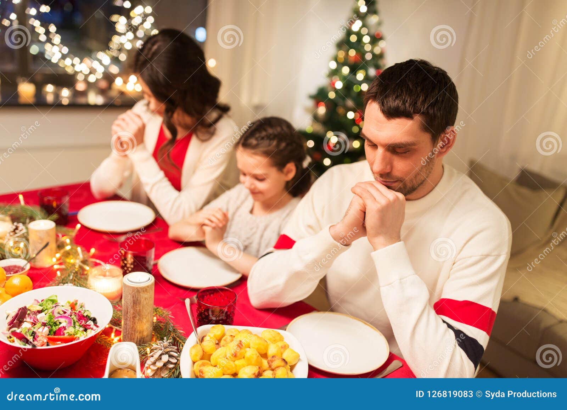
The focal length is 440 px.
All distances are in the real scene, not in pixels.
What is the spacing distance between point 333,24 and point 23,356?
11.9 ft

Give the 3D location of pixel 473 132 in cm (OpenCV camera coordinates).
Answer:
(142, -54, 331)

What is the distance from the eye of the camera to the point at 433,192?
4.51 feet

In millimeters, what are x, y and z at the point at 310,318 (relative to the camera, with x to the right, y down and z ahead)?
(78, 329, 1287)

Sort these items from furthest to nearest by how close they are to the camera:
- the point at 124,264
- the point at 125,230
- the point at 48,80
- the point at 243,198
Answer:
the point at 48,80
the point at 243,198
the point at 125,230
the point at 124,264

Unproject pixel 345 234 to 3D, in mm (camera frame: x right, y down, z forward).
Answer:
(181, 85, 1293)

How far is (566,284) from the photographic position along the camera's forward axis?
251 centimetres

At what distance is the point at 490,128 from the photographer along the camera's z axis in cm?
323

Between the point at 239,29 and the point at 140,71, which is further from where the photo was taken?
the point at 239,29

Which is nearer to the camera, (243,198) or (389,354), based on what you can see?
(389,354)

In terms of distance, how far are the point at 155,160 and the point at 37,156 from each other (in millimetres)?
1782

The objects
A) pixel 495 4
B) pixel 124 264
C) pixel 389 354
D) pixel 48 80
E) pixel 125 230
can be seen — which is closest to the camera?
pixel 389 354

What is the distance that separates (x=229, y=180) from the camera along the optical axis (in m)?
4.34

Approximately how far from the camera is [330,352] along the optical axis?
1170mm

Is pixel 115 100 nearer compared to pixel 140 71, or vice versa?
pixel 140 71

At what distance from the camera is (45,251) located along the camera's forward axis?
4.77ft

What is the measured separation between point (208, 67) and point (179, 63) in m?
2.08

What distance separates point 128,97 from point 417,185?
11.2 feet

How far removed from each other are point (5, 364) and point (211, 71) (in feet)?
12.1

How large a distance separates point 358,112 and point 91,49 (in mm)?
2341

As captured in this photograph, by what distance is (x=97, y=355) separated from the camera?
3.57 feet

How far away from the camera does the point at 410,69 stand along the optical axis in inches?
50.7

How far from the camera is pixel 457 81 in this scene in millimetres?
3279
